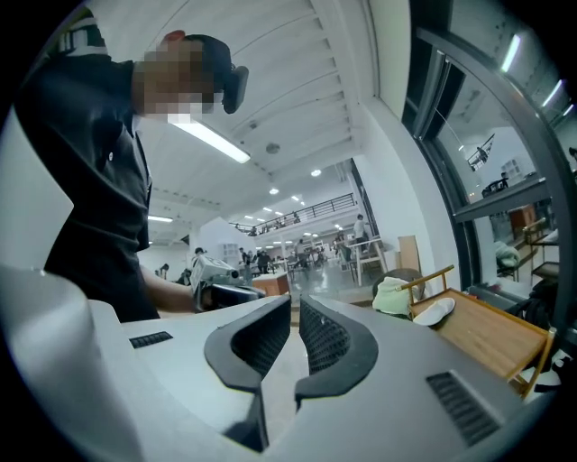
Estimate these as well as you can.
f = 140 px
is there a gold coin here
nope

which is nearer, the spot at (391, 131) or the spot at (224, 124)
the spot at (391, 131)

Find the depth of the spot at (374, 203). Round it. Write numbers in words.
nine feet

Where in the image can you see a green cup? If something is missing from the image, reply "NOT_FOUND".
NOT_FOUND

